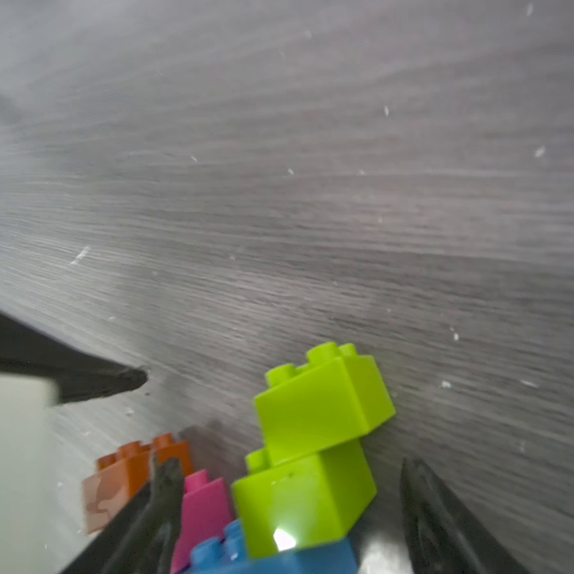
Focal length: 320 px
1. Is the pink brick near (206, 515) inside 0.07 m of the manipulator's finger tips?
yes
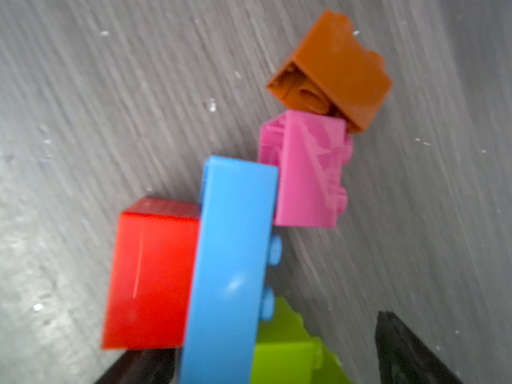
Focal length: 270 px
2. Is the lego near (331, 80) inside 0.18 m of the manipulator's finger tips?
yes
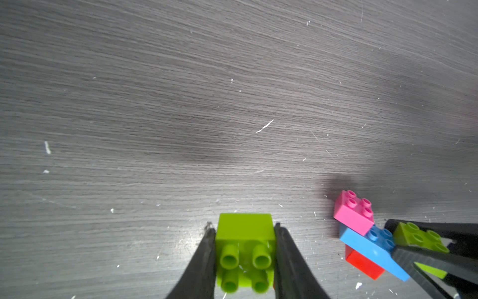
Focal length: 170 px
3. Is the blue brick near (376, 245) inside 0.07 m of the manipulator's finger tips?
no
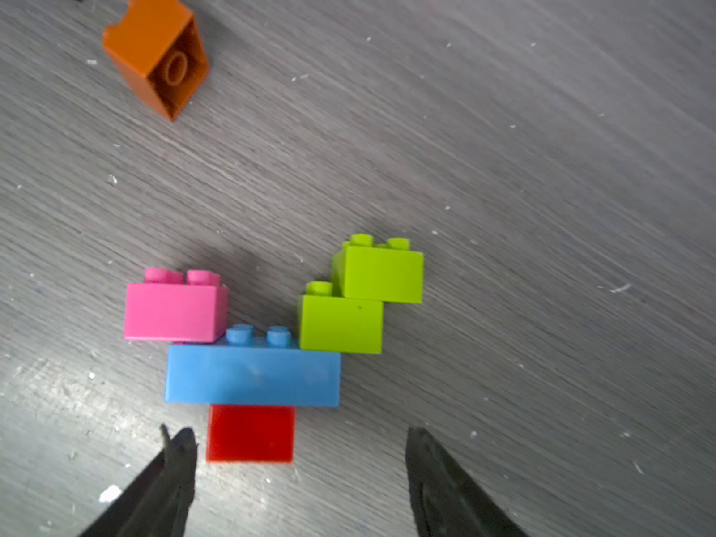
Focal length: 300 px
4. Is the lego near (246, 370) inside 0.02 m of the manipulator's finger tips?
no
